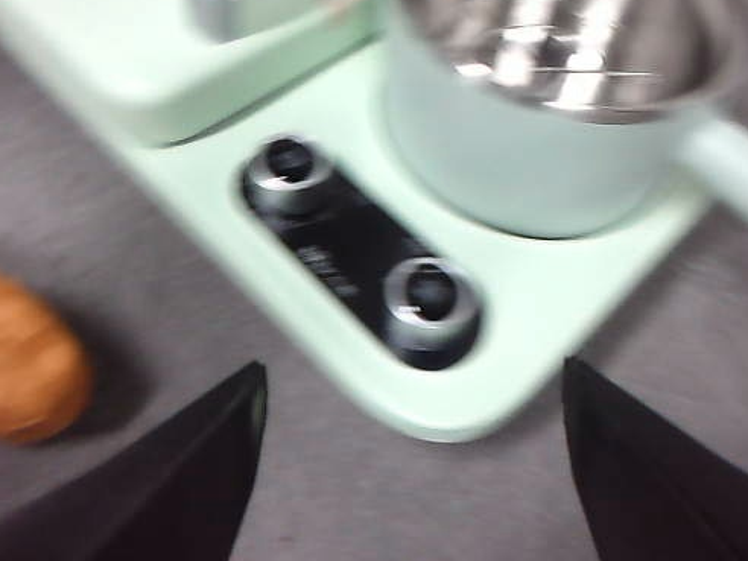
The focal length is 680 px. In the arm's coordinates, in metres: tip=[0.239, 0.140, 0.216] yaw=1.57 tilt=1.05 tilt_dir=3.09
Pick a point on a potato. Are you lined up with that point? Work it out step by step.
Potato: at (0, 358)
Spot straight below the gripper: below the image
Gap right in the image: about -0.148 m
Gap up in the image: about 0.070 m
Image right, in the arm's axes = (cos(yaw), sin(yaw)) = (cos(1.57), sin(1.57)) = (0.001, 1.000)
Image up, in the arm's axes = (-sin(yaw), cos(yaw)) = (-1.000, 0.001)
Move = gap right * image right + gap up * image up = -0.148 * (0.001, 1.000) + 0.070 * (-1.000, 0.001) = (-0.070, -0.148) m
New position = tip + move = (0.239, 0.140) + (-0.070, -0.148) = (0.169, -0.008) m
Distance to move = sqrt((-0.070)^2 + (-0.148)^2) = 0.164 m
Lined up (within 0.02 m)? 0.164 >= 0.02, so no
